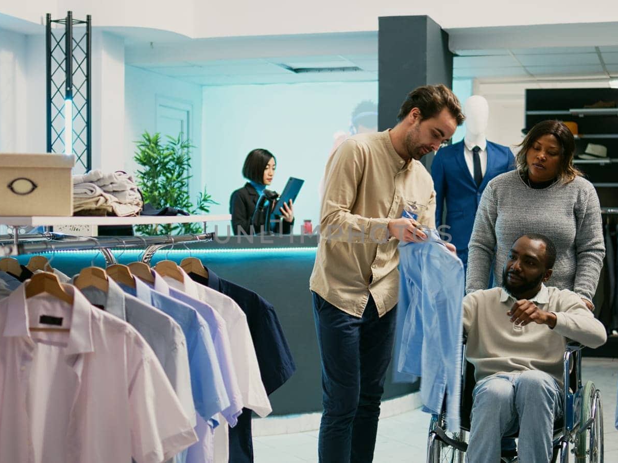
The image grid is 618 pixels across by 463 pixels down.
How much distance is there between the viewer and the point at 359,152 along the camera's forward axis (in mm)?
2825

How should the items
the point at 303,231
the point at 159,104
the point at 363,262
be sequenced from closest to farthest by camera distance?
the point at 363,262 < the point at 303,231 < the point at 159,104

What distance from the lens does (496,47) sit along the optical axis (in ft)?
21.7

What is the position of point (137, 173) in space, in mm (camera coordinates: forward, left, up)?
(8060, 1610, 548)

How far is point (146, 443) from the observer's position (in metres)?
2.03

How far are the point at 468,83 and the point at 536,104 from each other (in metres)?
1.47

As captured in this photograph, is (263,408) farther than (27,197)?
Yes

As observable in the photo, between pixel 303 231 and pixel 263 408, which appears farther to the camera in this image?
pixel 303 231

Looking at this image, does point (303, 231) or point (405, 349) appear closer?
point (405, 349)

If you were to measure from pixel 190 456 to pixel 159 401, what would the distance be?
1.02 ft

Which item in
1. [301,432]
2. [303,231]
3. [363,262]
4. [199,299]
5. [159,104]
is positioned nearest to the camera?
[199,299]

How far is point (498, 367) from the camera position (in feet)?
9.37

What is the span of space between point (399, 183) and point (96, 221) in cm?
118

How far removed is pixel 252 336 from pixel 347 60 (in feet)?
18.8

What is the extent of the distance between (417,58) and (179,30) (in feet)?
6.64

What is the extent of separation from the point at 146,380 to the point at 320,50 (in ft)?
17.6

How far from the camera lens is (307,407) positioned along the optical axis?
185 inches

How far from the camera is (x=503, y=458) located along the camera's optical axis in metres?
2.78

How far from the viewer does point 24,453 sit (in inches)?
78.8

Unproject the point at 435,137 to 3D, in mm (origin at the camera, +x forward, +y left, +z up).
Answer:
(2808, -419, 312)

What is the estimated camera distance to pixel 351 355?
2.84 meters

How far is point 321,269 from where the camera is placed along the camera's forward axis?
2.88m

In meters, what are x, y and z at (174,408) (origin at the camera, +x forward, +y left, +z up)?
(2.06, 0.32, -0.42)
